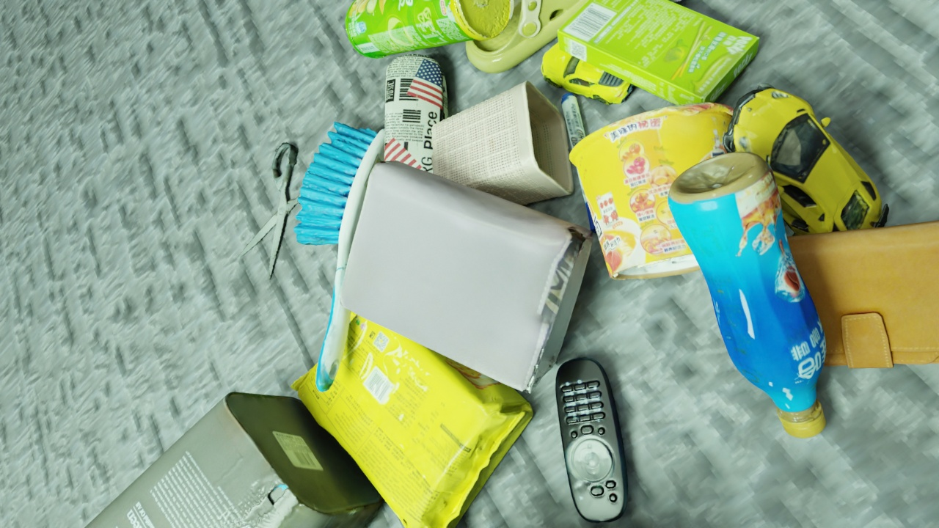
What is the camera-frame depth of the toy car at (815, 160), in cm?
48.9
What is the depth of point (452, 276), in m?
0.549
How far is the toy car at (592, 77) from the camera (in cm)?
65.5
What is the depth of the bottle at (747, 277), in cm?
46.3
